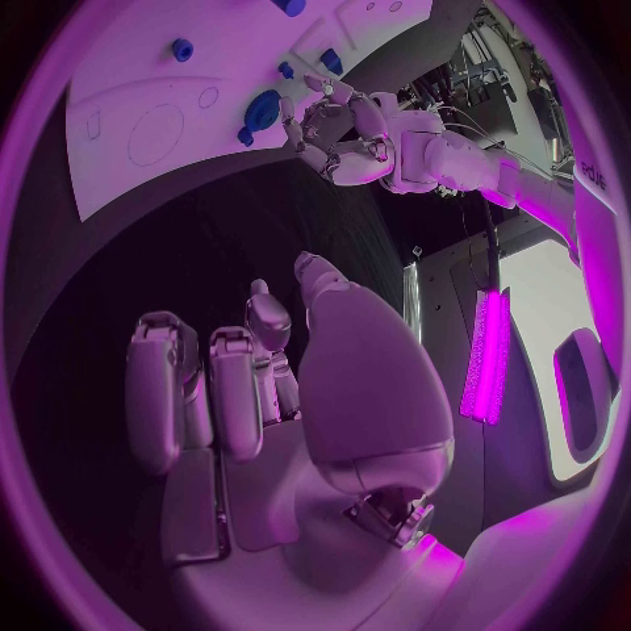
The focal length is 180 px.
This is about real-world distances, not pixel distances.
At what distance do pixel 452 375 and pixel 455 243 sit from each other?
1777 millimetres

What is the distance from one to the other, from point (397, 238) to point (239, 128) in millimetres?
2861

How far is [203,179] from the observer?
266 mm

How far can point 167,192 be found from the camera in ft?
0.688

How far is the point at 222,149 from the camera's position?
220 mm

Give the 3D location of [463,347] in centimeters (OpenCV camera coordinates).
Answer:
(151.2, 25.5, 135.5)

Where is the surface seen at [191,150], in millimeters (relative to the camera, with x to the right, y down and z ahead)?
(-162, -181, 170)

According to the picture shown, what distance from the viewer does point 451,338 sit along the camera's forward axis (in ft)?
4.931

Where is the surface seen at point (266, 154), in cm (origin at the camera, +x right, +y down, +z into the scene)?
(-11.1, -32.6, 37.0)

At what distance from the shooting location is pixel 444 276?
1.973m

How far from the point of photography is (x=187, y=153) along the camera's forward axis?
0.551ft

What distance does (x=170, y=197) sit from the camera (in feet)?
0.739

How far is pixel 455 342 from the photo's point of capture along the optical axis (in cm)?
145.1

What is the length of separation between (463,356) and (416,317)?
0.764 metres

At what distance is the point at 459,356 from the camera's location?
1347mm
